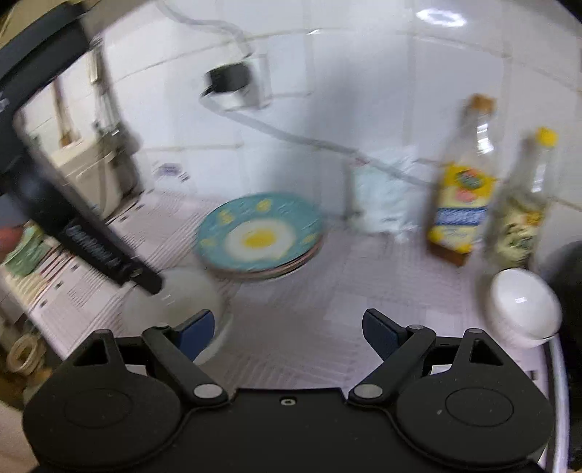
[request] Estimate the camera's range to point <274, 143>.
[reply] 453 mm
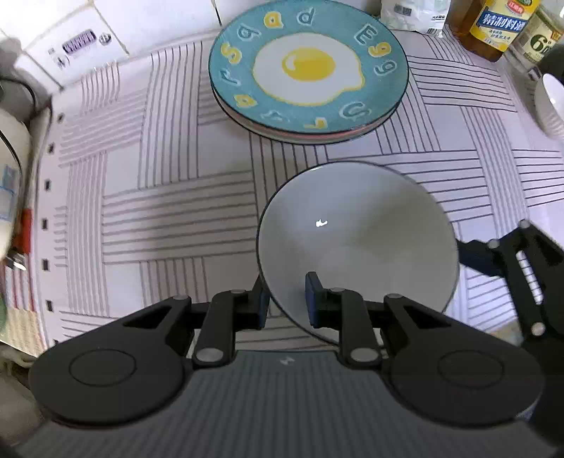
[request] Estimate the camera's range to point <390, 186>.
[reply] 158 mm
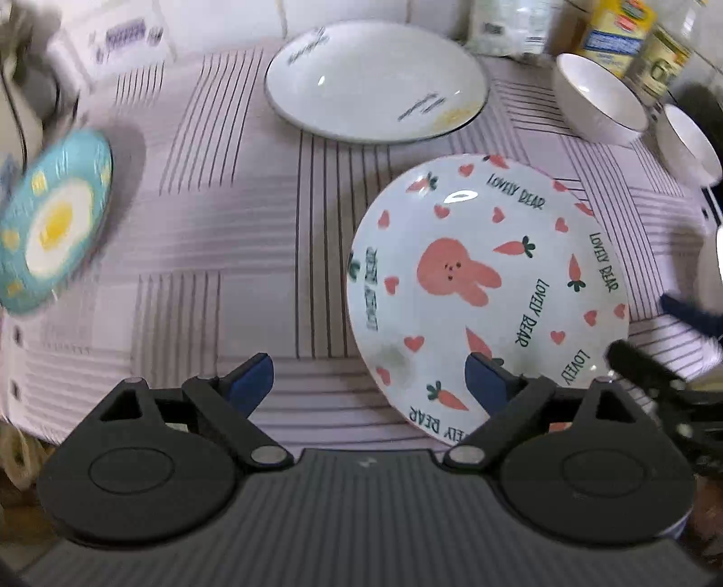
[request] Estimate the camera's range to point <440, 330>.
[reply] 203 mm
